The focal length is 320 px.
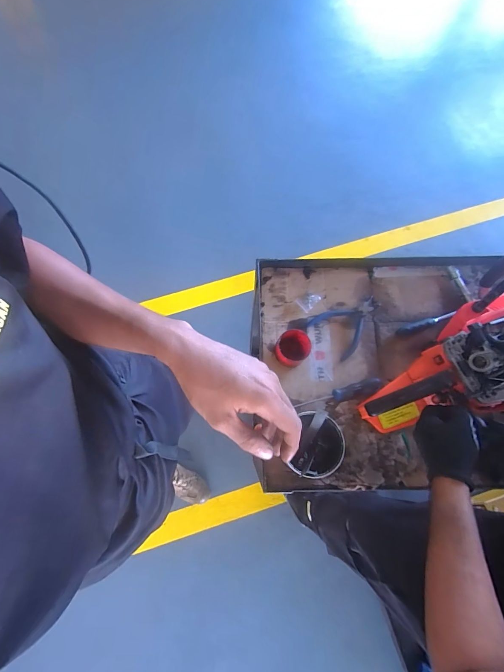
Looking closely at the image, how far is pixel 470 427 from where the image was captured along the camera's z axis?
1.597 feet

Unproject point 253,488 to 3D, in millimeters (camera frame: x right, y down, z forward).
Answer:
(5, 651, 1337)

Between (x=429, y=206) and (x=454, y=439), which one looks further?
(x=429, y=206)

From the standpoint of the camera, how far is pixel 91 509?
27.1cm

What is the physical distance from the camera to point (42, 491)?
22.8 cm

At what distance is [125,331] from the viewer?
310mm

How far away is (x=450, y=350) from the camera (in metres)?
0.558

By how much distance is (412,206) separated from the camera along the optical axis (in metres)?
1.842

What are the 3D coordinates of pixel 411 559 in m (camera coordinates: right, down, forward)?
(0.320, 0.451, 0.638)

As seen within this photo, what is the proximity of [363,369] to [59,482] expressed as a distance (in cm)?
56.7

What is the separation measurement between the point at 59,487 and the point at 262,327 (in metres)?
0.487

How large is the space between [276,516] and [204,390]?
125.8cm

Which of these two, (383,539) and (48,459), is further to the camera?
(383,539)

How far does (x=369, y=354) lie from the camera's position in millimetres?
677

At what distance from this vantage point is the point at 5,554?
194 millimetres

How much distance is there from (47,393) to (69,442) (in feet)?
0.160

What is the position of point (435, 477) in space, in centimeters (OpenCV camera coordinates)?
(26.9, 20.9, 47.0)

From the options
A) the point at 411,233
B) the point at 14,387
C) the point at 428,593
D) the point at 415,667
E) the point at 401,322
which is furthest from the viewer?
the point at 411,233

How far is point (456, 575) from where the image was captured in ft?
1.294

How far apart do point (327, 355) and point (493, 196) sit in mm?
2055

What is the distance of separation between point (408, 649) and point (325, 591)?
1.011ft

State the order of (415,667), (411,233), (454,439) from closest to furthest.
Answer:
(454,439)
(415,667)
(411,233)

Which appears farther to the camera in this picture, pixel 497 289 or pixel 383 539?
pixel 383 539
